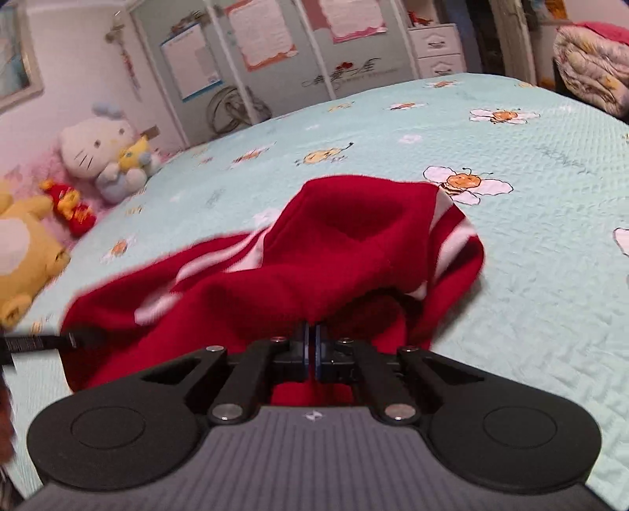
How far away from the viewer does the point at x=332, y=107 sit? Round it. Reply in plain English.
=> 1.1 meters or so.
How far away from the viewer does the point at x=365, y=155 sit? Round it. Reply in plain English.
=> 0.6 meters or so.
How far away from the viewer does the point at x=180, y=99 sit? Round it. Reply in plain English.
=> 2.1 meters or so.
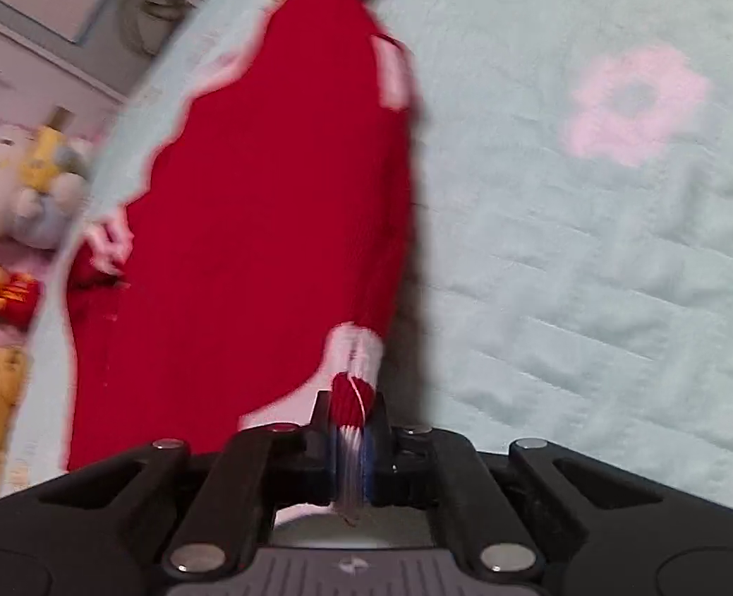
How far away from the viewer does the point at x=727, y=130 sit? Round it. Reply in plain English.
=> 0.1 meters or so.
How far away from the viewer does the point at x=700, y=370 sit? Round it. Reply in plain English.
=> 0.1 meters or so.
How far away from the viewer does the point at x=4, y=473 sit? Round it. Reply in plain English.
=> 0.8 meters or so.
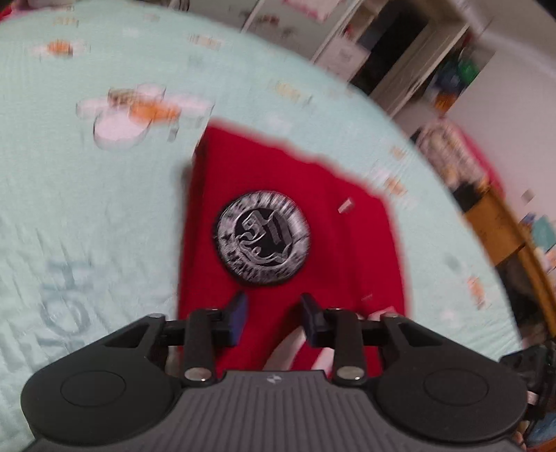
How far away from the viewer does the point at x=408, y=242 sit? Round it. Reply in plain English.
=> 0.4 meters or so.
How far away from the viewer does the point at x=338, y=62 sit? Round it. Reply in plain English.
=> 2.0 meters or so.
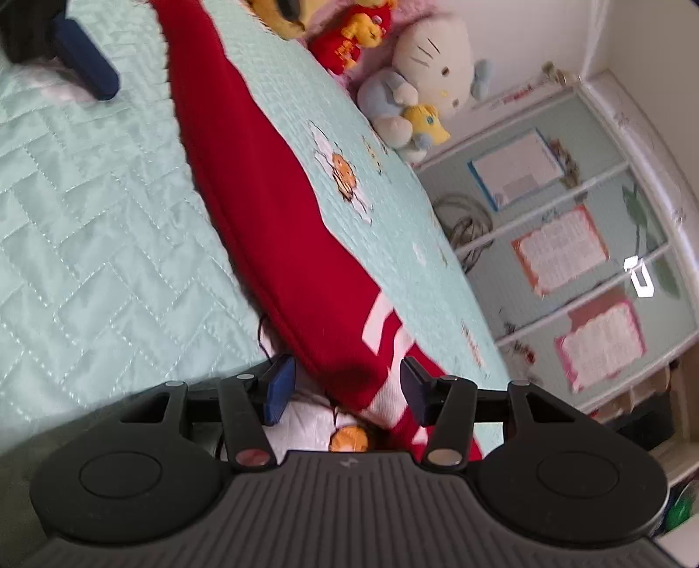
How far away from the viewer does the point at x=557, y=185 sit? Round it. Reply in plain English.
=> 1.9 meters or so.
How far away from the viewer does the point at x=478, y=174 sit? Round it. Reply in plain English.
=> 2.1 meters or so.
